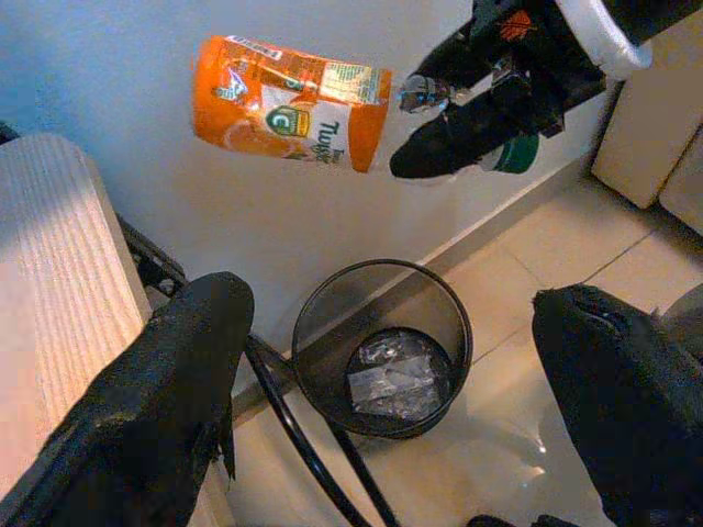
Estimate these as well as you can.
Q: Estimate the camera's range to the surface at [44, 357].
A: 184 millimetres
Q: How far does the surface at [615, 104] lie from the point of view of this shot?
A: 843 millimetres
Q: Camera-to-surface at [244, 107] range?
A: 220 millimetres
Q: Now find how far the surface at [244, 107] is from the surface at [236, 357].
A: 162 millimetres
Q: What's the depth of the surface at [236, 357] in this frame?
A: 92 millimetres
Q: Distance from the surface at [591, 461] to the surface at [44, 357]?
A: 200 millimetres
